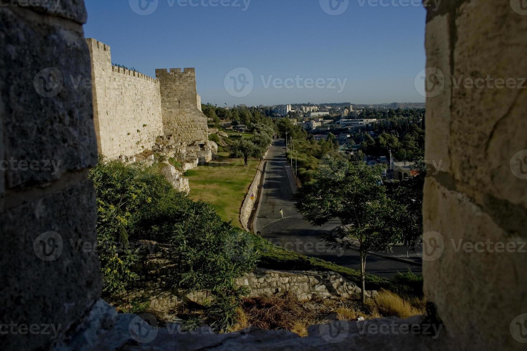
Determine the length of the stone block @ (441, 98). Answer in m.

around 0.50 m

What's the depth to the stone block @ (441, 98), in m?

around 1.64 m

